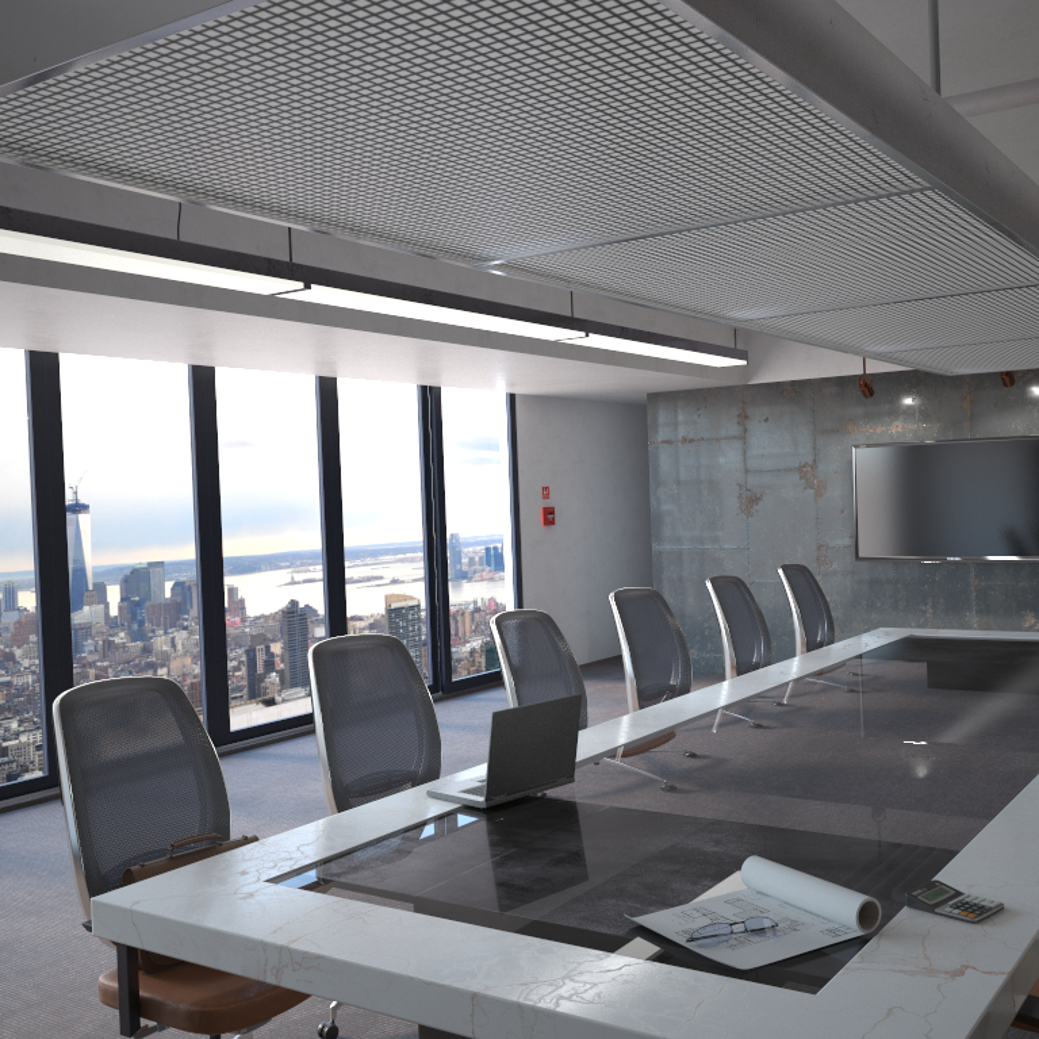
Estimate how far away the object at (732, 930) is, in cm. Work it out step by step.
Opposite edges: (686, 939), (776, 921)
Actual span ≈ 17.7 cm
Span in pixels = sqrt((776 - 686)^2 + (939 - 921)^2) = 92 px
Focal length ≈ 1200 px
Distance = focal length * actual span / span in pixels = 1200 * 17.7 / 92 = 230.9 cm
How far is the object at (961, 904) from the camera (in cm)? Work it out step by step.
Opposite edges: (911, 891), (996, 912)
Actual span ≈ 18.0 cm
Span in pixels = sqrt((996 - 911)^2 + (912 - 891)^2) = 88 px
Distance = focal length * actual span / span in pixels = 1200 * 18.0 / 88 = 245.5 cm
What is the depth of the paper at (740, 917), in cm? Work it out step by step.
Opposite edges: (630, 919), (881, 911)
Actual span ≈ 50.5 cm
Span in pixels = sqrt((881 - 630)^2 + (919 - 911)^2) = 251 px
Distance = focal length * actual span / span in pixels = 1200 * 50.5 / 251 = 241.4 cm
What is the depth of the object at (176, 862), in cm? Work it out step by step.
Opposite edges: (228, 839), (148, 972)
Actual span ≈ 40.8 cm
Span in pixels = sqrt((228 - 148)^2 + (972 - 839)^2) = 155 px
Distance = focal length * actual span / span in pixels = 1200 * 40.8 / 155 = 315.9 cm
